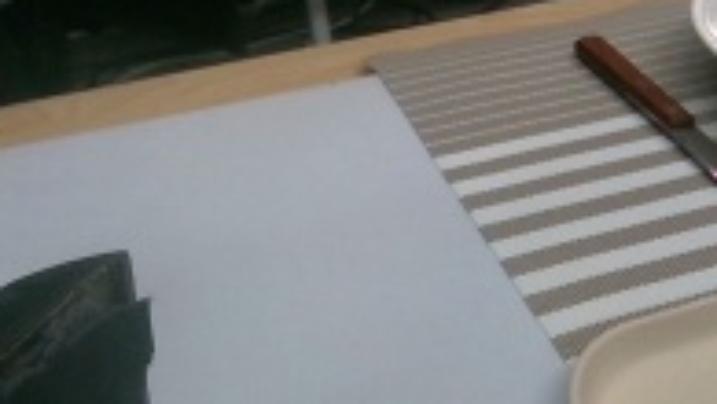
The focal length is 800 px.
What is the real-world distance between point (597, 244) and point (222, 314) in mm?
142

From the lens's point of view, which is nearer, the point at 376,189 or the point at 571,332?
the point at 571,332

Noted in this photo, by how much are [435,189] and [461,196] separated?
0.012 m

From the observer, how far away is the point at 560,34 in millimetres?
454

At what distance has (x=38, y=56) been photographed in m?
1.747

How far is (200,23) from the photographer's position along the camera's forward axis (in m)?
1.812

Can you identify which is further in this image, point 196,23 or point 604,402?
point 196,23

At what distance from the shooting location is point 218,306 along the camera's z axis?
0.297 meters

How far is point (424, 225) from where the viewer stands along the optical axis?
0.321m

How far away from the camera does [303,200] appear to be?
34.7cm

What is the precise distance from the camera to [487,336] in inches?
10.46

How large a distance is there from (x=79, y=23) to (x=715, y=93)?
73.04 inches

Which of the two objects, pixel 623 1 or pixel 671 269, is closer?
pixel 671 269

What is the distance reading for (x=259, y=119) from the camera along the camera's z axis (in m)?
0.412

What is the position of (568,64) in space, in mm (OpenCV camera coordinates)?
(112, -73, 421)

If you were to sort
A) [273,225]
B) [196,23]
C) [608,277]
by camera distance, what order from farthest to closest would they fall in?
[196,23]
[273,225]
[608,277]

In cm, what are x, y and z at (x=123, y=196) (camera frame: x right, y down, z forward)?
(-10.1, -0.2, 36.8)

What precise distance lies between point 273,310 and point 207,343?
0.084 ft

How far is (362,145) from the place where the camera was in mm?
379

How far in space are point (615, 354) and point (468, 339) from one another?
0.051 metres

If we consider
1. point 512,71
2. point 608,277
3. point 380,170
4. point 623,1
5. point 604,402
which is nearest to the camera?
point 604,402

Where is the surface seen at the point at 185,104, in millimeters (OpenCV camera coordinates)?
(-95, -54, 474)

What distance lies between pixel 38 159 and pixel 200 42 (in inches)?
58.70
